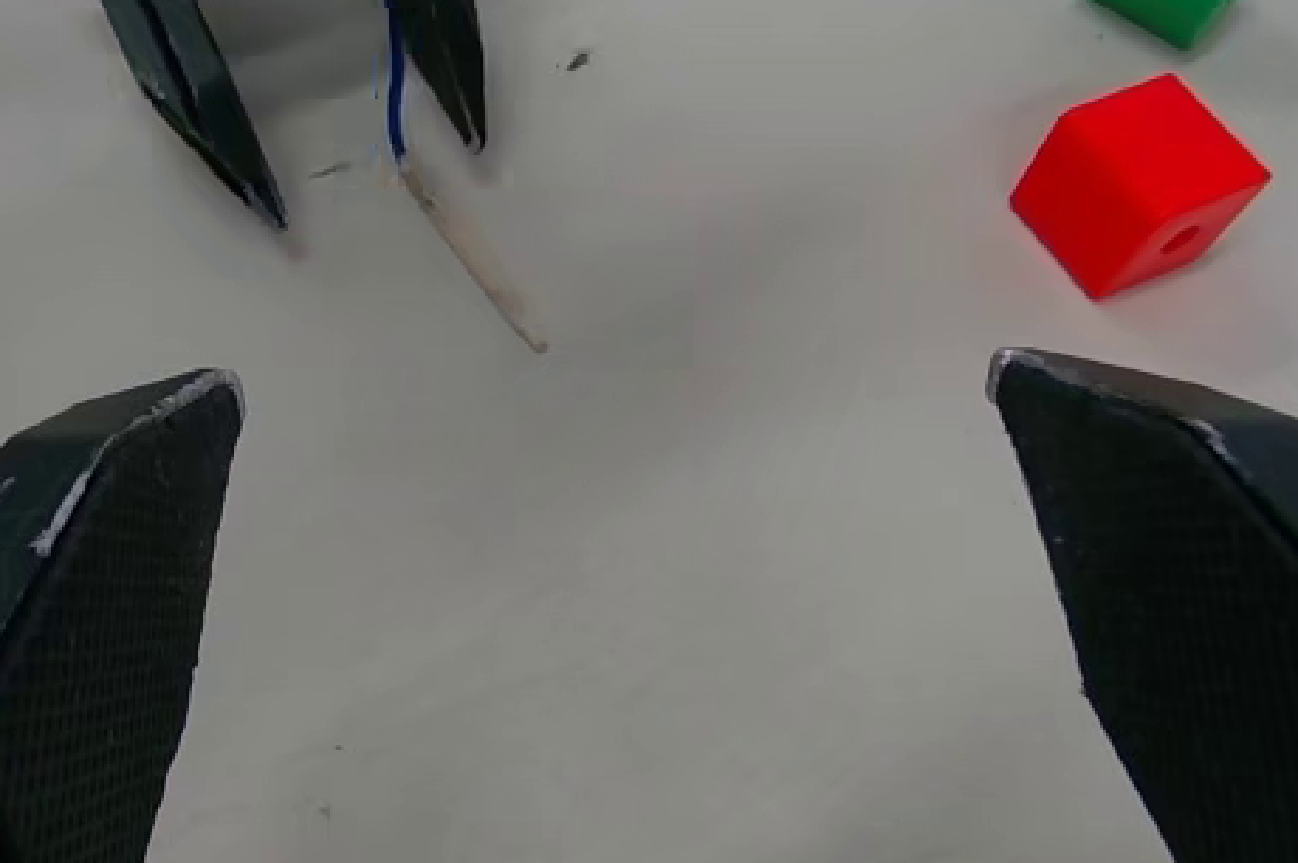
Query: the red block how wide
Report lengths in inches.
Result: 1.6 inches
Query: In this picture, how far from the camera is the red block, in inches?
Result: 8.1 inches
